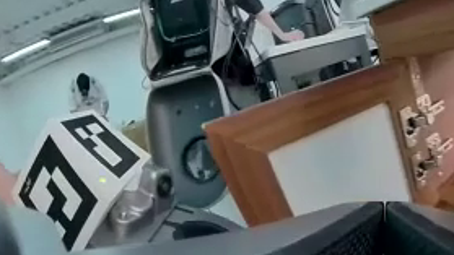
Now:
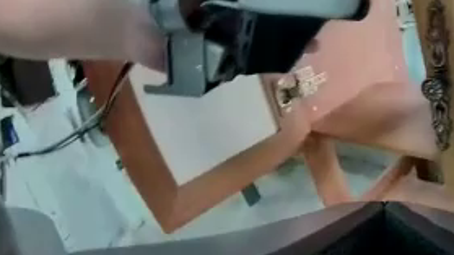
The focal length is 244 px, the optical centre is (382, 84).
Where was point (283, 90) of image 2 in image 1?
[419, 163]
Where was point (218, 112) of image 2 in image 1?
[361, 191]
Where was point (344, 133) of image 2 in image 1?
out of view
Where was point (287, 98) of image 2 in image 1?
[422, 170]
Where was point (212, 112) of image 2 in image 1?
[355, 191]
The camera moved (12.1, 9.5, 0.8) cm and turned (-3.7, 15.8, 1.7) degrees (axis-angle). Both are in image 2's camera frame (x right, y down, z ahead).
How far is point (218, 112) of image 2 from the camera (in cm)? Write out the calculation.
In image 1: (361, 191)
Lens distortion: too large to triangulate
Depth by eye ~ 32.0 cm
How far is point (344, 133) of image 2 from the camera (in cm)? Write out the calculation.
In image 1: out of view, so can't triangulate
Depth by eye ~ 38.5 cm
